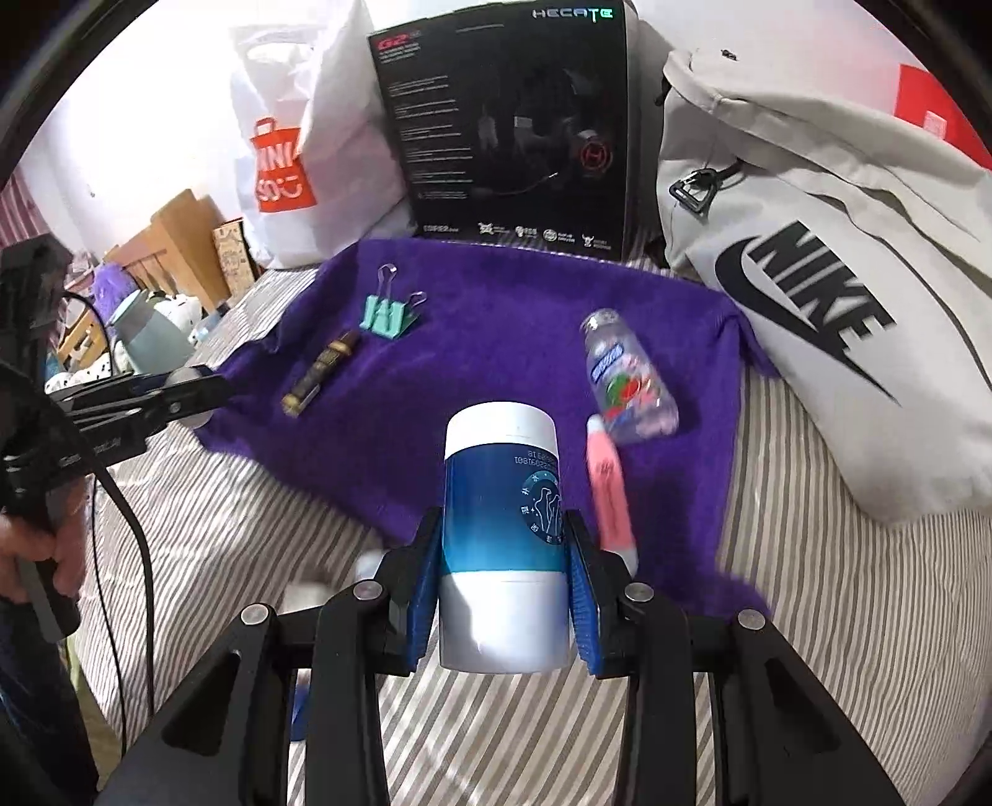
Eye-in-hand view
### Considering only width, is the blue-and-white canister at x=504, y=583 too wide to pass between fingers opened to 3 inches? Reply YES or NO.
NO

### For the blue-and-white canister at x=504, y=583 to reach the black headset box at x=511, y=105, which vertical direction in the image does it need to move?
up

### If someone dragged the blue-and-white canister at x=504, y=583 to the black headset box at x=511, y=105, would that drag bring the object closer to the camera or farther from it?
farther

